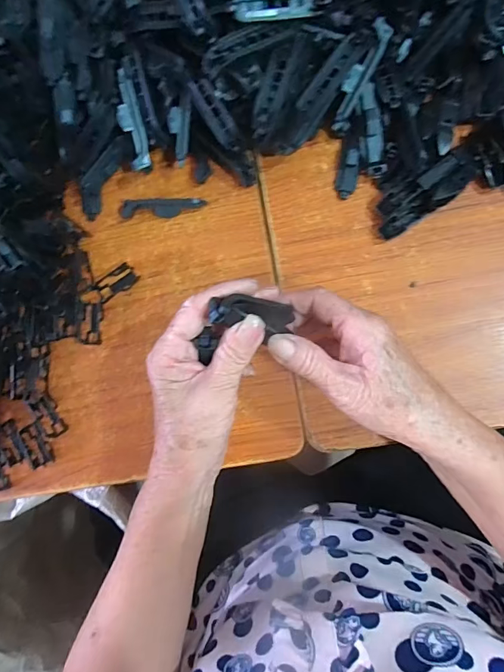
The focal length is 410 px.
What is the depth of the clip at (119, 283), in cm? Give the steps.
Endpoints: (99, 301), (138, 275)
Physical span ~ 4.3 cm
Span in the image = sqrt((138 - 99)**2 + (301 - 275)**2) = 47 px
Distance = focal length * physical span / span in the image = 410 * 4.3 / 47 = 37.5 cm
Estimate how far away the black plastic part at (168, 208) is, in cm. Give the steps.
Endpoints: (119, 208), (205, 206)
Physical span ~ 7.7 cm
Span in the image = sqrt((205 - 119)**2 + (208 - 206)**2) = 86 px
Distance = focal length * physical span / span in the image = 410 * 7.7 / 86 = 36.7 cm
